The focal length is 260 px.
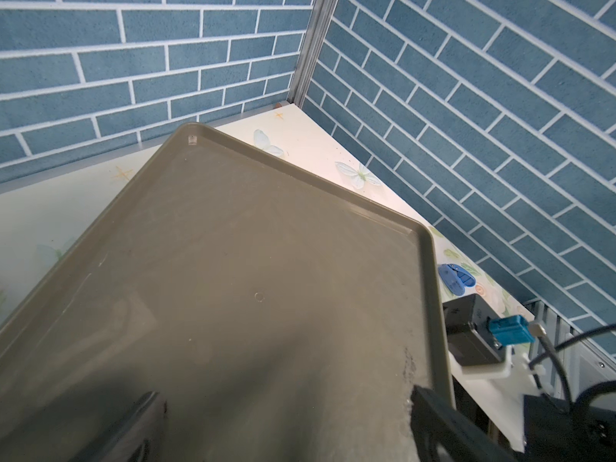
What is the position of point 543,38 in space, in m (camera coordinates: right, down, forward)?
(0.343, -0.264, 0.430)

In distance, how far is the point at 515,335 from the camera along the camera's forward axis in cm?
15.0

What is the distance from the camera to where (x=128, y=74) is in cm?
36.5

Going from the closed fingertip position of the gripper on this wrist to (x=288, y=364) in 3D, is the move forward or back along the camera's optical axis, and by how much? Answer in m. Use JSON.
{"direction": "forward", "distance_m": 0.028}

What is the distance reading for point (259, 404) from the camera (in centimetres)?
10.6

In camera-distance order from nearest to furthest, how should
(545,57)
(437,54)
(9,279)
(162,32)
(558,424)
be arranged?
1. (558,424)
2. (9,279)
3. (162,32)
4. (545,57)
5. (437,54)

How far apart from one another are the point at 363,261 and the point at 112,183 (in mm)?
385

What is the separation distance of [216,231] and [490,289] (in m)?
0.596

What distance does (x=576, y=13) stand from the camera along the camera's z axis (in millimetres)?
405

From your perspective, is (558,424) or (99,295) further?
(558,424)

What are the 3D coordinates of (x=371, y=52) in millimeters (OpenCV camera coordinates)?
(128, -345, 573)

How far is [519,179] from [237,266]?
1.907 feet

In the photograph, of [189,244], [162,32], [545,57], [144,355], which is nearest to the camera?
[144,355]

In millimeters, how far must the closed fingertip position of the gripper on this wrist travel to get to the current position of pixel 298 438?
29

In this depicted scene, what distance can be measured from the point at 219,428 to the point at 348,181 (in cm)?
52.2

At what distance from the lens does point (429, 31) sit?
50.4cm

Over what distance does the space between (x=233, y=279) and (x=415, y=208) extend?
0.612 m

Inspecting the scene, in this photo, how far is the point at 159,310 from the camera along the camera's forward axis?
0.111 m

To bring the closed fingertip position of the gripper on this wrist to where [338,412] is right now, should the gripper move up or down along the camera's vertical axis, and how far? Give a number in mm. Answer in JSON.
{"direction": "down", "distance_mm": 23}

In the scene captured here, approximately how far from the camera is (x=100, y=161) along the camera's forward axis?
1.258ft

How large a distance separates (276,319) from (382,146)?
594 millimetres

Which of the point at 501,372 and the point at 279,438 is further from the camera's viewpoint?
the point at 501,372

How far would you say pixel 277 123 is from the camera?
597 millimetres

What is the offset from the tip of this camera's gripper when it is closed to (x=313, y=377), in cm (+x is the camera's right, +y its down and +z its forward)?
(1.0, 1.0, 2.9)

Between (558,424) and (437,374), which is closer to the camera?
(437,374)

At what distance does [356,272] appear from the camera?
0.165 m

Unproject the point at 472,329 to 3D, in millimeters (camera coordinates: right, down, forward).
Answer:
(93, 53, 152)
